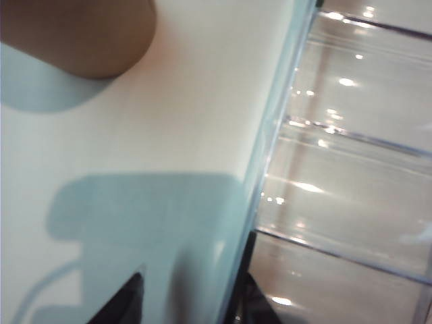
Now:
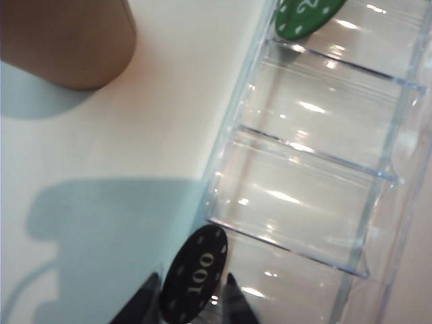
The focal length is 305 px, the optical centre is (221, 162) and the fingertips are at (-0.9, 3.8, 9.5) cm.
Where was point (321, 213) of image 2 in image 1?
[387, 214]
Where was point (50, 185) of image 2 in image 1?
[69, 182]
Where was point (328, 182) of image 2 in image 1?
[393, 176]
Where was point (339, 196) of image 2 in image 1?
[408, 192]
